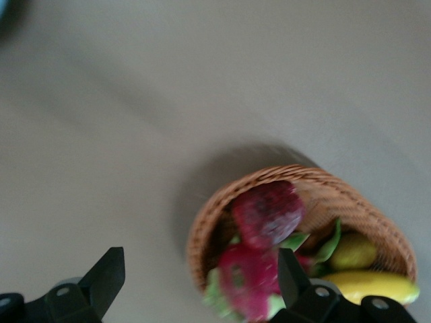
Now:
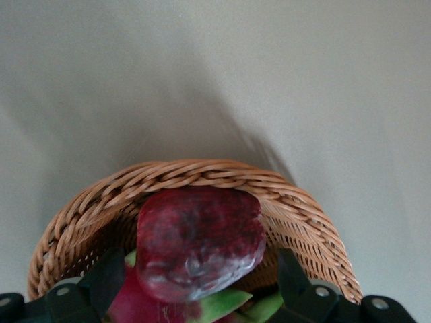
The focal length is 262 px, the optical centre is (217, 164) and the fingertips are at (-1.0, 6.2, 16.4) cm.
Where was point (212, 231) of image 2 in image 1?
[272, 204]
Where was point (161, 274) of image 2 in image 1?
[255, 234]
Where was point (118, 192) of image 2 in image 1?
[217, 204]
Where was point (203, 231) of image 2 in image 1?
[267, 206]
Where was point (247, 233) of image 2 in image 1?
[290, 200]
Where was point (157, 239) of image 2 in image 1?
[247, 218]
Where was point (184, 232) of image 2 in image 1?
[259, 210]
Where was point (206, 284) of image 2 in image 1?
[279, 232]
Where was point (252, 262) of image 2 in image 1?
[300, 214]
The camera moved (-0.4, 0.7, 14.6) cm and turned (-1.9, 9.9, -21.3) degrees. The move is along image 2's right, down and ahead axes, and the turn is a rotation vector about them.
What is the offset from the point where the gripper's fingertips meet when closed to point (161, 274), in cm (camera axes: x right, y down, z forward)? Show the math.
In image 1: (255, 234)
Lens distortion: small
Corrected for the turn = (255, 234) rotated by (1.9, -9.9, 21.3) degrees = (184, 225)
Shift in y = 225 - 274 = -49 px
Pixels from centre = 225 - 164 = 61 px
Depth = (focal length × move down - pixels from centre × move ahead) / shift = (262 × 0.7 - 61 × 14.6) / (-49) = (183.4 - 890.6) / (-49) = -707.2 / (-49) = 14.4 cm
Right of the camera = (x - centre x) × depth / focal length = (161 - 217) × 14.4 / 262 = -3.1 cm
Down from the camera = (y - centre y) × depth / focal length = (274 - 164) × 14.4 / 262 = 6.0 cm
From the fingertips = (right, down, depth) - fingertips = (-3.1, 6.0, 14.4) - (-1.0, 6.2, 16.4) = (-2.1, -0.2, -2.0) cm
If I closed now, would that point be between the fingertips? maybe
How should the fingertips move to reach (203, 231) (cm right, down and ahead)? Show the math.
In image 1: (267, 206)
Lens distortion: small
Corrected for the turn = (267, 206) rotated by (1.9, -9.9, 21.3) degrees = (205, 204)
Shift in y = 204 - 231 = -27 px
Pixels from centre = 204 - 164 = 40 px
Depth = (focal length × move down - pixels from centre × move ahead) / shift = (262 × 0.7 - 40 × 14.6) / (-27) = (183.4 - 584) / (-27) = -400.6 / (-27) = 14.8 cm
Right of the camera = (x - centre x) × depth / focal length = (203 - 217) × 14.8 / 262 = -0.8 cm
Down from the camera = (y - centre y) × depth / focal length = (231 - 164) × 14.8 / 262 = 3.8 cm
From the fingertips = (right, down, depth) - fingertips = (-0.8, 3.8, 14.8) - (-1.0, 6.2, 16.4) = (0.2, -2.4, -1.6) cm
If I closed now, would that point be between the fingertips? no
